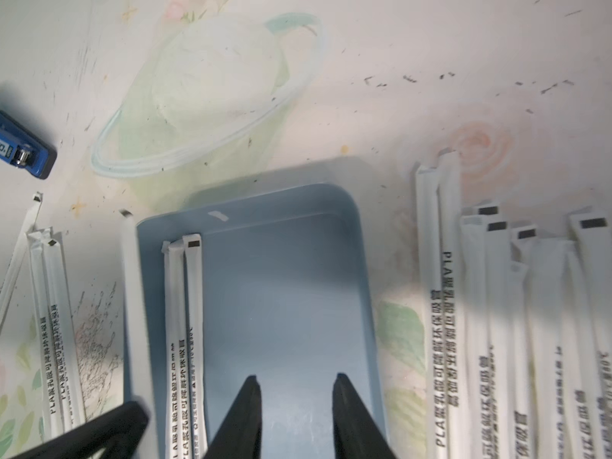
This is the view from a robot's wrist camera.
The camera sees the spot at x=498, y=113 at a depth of 19 centimetres.
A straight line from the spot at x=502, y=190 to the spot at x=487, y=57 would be 9 centimetres long.
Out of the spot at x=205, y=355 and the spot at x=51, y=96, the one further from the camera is the spot at x=51, y=96.
